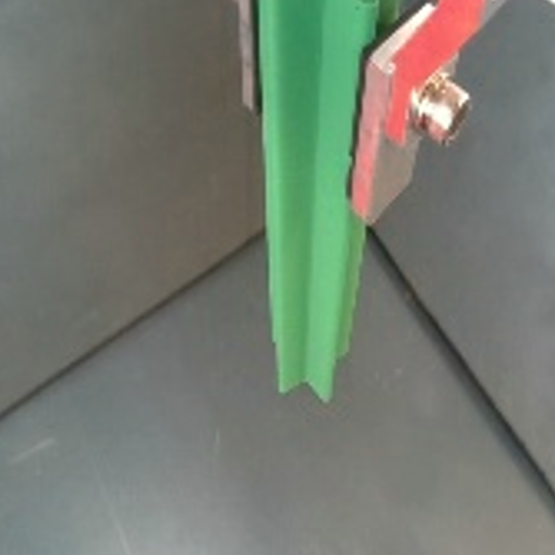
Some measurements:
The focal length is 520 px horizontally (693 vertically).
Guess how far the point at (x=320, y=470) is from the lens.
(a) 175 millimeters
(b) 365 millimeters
(b) 365 millimeters
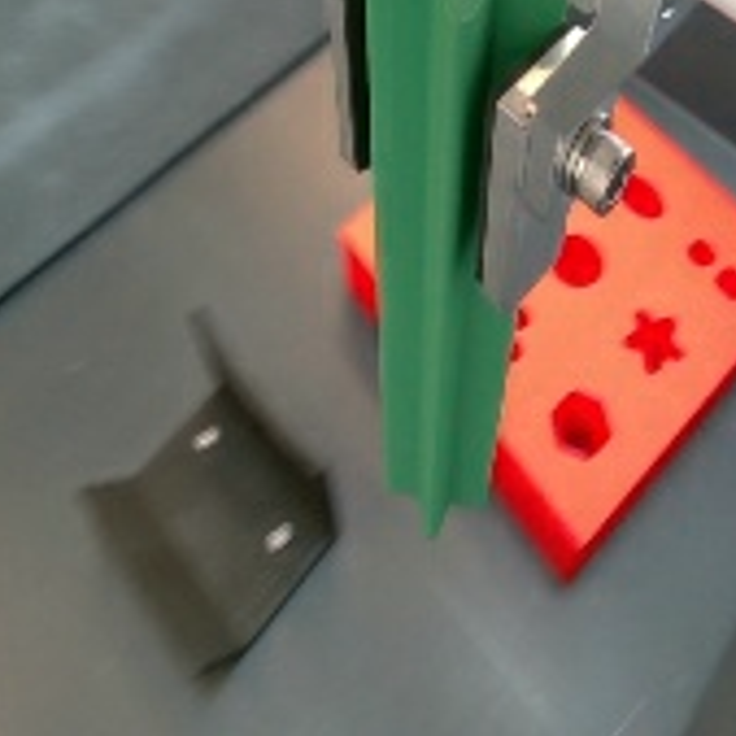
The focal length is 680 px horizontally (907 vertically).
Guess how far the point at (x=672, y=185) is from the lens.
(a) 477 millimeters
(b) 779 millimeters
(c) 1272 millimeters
(a) 477 millimeters
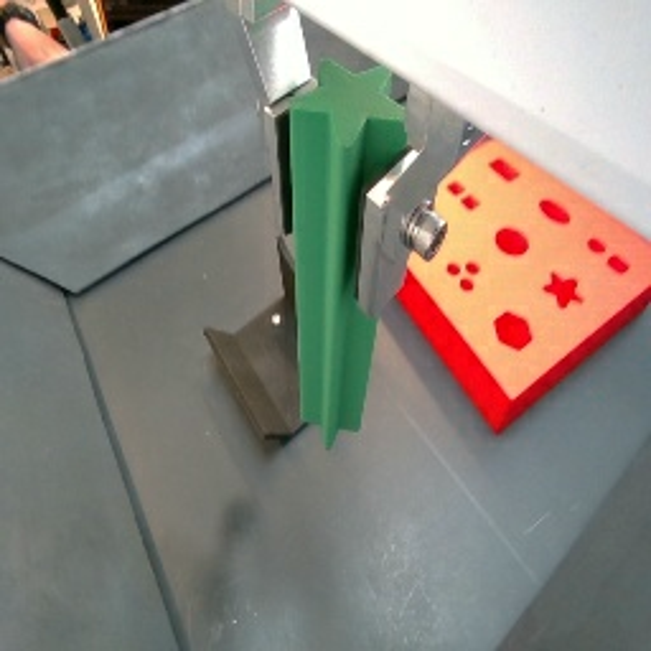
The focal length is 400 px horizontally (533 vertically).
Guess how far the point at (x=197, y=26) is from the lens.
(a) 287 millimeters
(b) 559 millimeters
(b) 559 millimeters
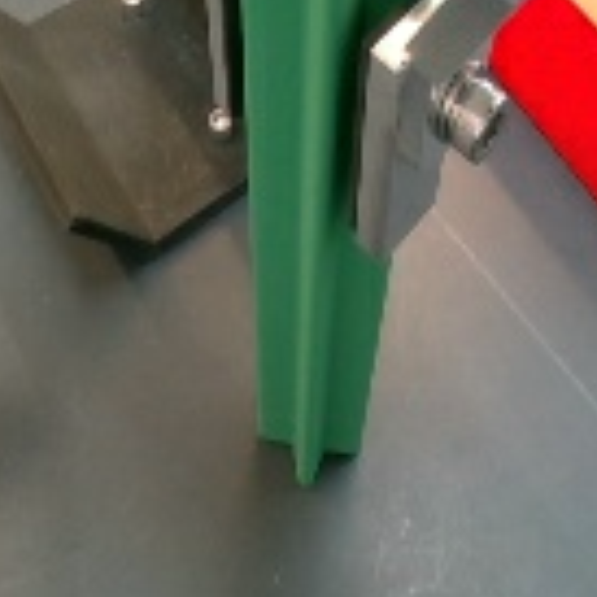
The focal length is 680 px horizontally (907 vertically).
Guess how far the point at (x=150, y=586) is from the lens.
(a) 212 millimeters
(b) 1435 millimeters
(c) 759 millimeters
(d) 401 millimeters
(a) 212 millimeters
